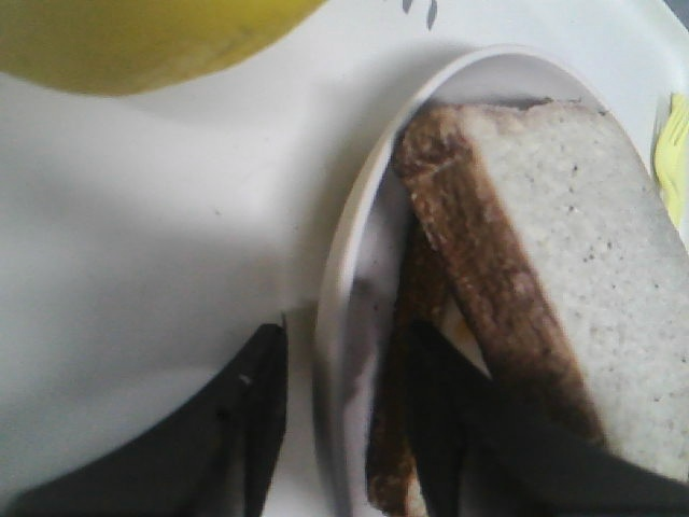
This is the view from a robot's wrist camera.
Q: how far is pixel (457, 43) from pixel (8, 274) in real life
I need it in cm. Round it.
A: I'd say 16 cm.
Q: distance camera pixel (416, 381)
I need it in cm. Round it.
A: 10 cm from the camera.
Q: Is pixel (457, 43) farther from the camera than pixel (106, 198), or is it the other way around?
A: Pixel (457, 43) is deeper.
